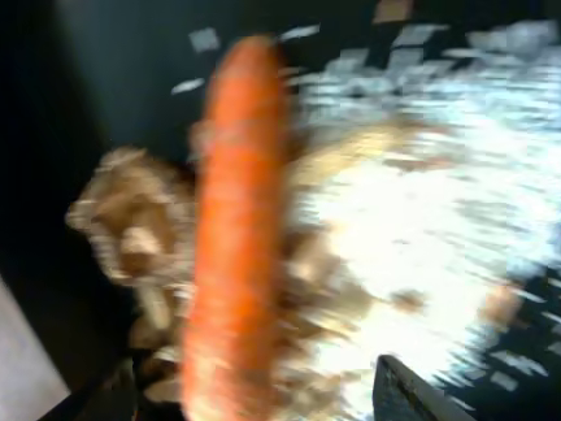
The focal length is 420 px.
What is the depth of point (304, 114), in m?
0.134
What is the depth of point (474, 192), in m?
0.138
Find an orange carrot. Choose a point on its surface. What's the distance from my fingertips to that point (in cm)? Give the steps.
Where the fingertips would meet: at (253, 378), depth: about 9.5 cm
Orange carrot: at (238, 229), depth: about 12.2 cm
Ahead = object depth - fingertip depth = 12.2 - 9.5 = 2.7 cm
Right of the fingertips: about -0.5 cm
Down from the fingertips: about -3.4 cm
Total distance = sqrt(ahead^2 + right^2 + down^2) = sqrt(2.7^2 + (-0.5)^2 + (-3.4)^2) = 4.4 cm
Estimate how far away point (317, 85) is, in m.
0.132
